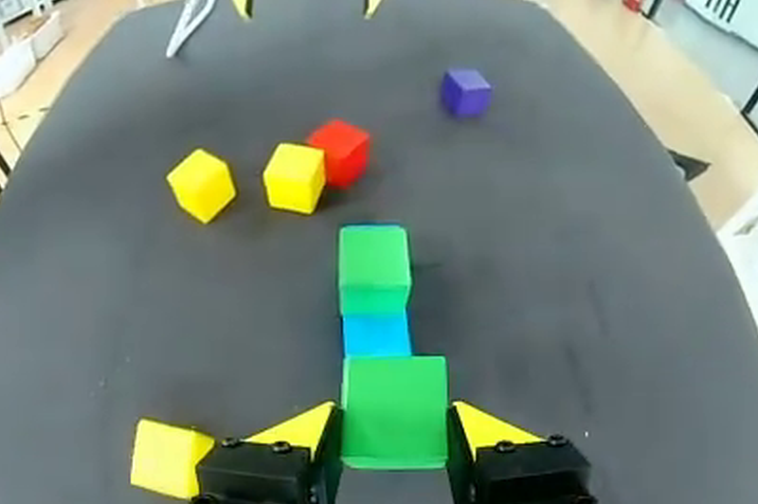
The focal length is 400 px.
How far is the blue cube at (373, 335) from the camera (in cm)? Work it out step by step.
Actual size ≈ 3.0 cm
Edge pixels: (343, 335), (408, 335)
Apparent size = 408 - 343 = 65 px
Depth = focal length * actual size / apparent size = 400 * 3.0 / 65 = 18.5 cm
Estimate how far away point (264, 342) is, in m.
0.203
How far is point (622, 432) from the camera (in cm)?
19.6
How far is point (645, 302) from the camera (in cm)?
24.8
